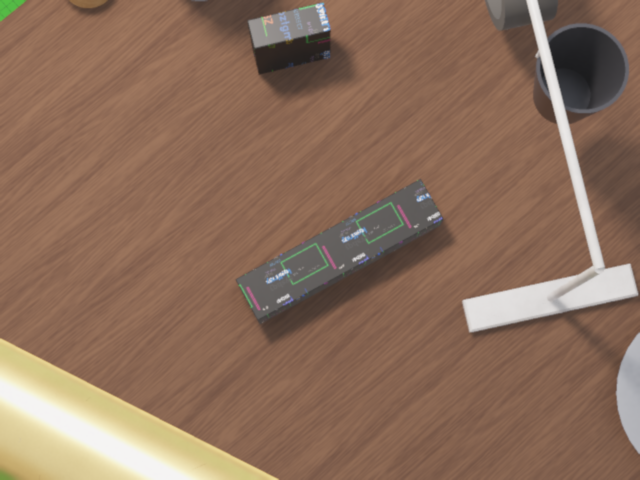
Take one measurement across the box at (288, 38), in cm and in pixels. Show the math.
Actual size: about 7.2 cm
Endpoints: (252, 47), (329, 29)
Size in the image = sqrt((329 - 252)^2 + (47 - 29)^2) = 79 px
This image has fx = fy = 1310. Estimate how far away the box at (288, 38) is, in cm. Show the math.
Depth = focal length * actual size / size in the image = 1310 * 7.2 / 79 = 119.4 cm
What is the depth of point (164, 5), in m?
1.27
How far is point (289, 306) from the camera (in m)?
1.21
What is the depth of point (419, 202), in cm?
119.6
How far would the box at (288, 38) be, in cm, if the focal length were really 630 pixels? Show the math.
Depth = focal length * actual size / size in the image = 630 * 7.2 / 79 = 57.4 cm
